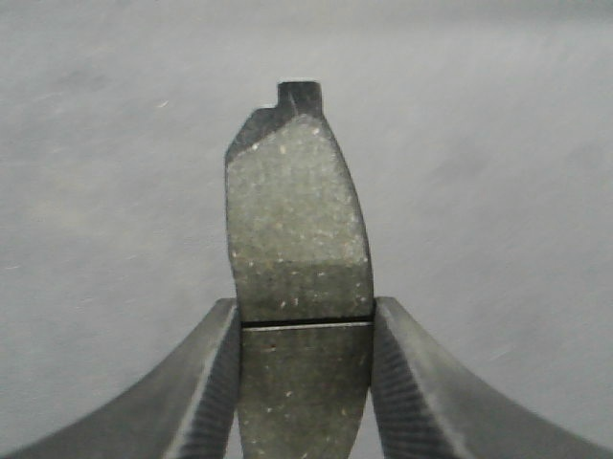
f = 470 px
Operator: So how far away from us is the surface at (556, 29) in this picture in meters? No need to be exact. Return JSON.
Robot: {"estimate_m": 0.54}
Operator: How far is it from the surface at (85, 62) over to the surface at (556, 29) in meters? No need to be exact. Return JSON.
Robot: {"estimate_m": 0.56}
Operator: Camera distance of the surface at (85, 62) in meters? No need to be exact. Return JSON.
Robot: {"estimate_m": 0.59}
